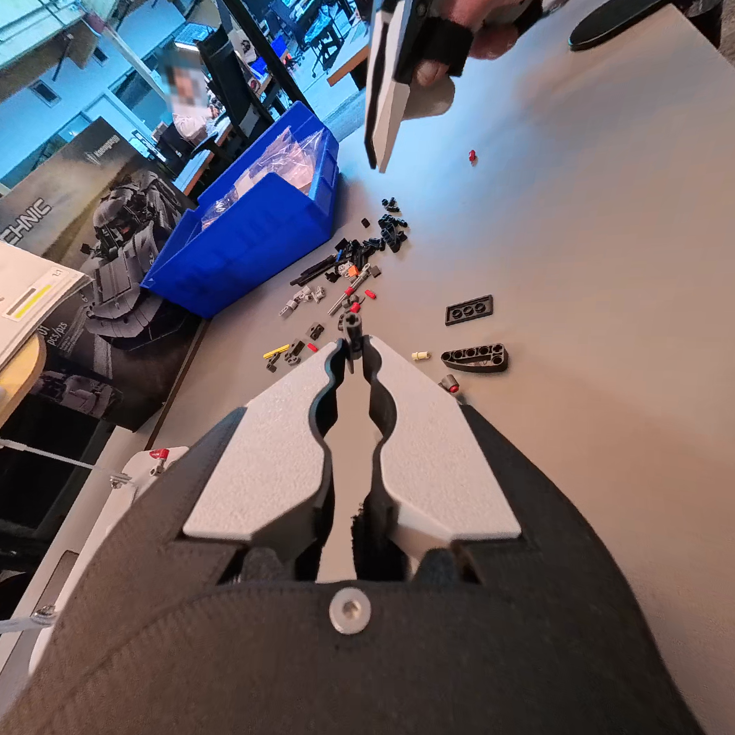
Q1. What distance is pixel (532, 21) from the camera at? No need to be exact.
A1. 27 cm

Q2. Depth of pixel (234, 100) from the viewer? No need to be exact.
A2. 197 cm

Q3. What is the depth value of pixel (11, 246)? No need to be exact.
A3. 31 cm

